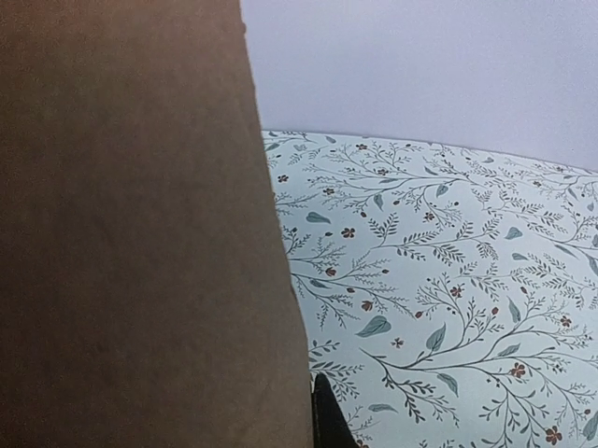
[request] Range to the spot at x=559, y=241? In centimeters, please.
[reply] 32.5 centimeters
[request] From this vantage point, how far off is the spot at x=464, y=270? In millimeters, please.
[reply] 317 millimeters
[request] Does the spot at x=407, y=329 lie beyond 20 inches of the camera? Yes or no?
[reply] no
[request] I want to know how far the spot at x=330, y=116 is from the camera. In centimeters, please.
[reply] 52.6 centimeters
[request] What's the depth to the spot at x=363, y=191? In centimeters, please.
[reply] 42.5 centimeters
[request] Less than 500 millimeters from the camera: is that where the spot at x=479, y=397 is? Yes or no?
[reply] yes
